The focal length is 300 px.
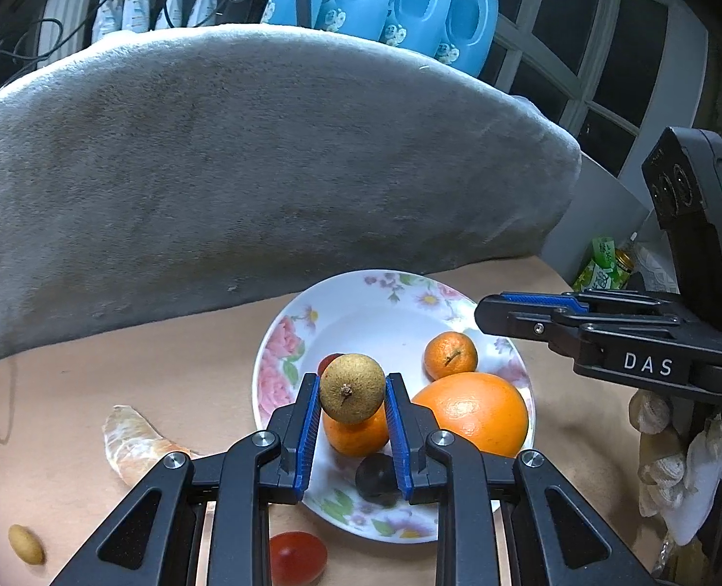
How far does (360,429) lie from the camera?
13.0 centimetres

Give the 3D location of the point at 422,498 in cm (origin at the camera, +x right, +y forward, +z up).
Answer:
(1.6, 6.3, -5.3)

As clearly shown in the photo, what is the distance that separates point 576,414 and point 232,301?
304 millimetres

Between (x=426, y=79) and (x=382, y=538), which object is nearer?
(x=382, y=538)

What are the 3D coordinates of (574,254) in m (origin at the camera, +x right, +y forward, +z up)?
(0.440, 0.497, 0.083)

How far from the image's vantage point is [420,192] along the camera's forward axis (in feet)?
0.679

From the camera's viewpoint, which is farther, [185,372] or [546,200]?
[546,200]

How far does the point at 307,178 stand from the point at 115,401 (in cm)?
18.4

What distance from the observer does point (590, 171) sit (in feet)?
1.027

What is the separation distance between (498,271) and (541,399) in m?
0.162

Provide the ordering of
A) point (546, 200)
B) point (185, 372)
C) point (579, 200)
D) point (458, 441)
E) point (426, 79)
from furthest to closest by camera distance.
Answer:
point (579, 200) > point (546, 200) > point (185, 372) > point (426, 79) > point (458, 441)

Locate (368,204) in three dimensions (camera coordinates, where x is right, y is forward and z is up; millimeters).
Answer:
(5, 196, 59)

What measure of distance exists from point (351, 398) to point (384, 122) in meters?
0.148

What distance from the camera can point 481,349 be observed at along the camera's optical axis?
0.658 feet

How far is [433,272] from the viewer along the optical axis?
0.294 m

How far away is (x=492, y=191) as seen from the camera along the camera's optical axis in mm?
237

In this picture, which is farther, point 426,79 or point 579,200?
point 579,200

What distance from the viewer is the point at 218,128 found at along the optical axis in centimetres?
11.7

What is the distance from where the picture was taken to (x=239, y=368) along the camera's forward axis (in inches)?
6.89

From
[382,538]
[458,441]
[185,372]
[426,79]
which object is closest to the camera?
[458,441]

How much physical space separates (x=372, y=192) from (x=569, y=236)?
1.397ft

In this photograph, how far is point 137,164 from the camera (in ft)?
0.347

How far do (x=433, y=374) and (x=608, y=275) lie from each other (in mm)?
595
